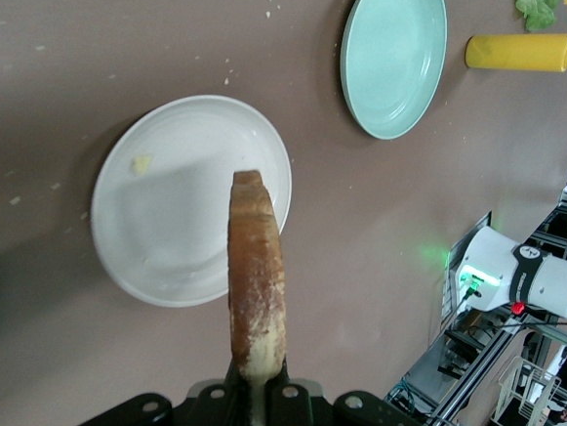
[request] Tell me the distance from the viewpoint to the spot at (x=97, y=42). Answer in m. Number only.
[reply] 0.271
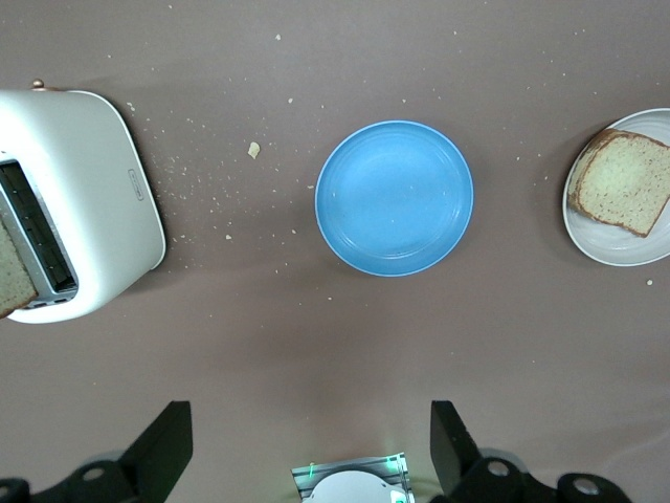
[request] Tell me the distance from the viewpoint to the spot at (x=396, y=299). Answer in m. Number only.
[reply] 0.579
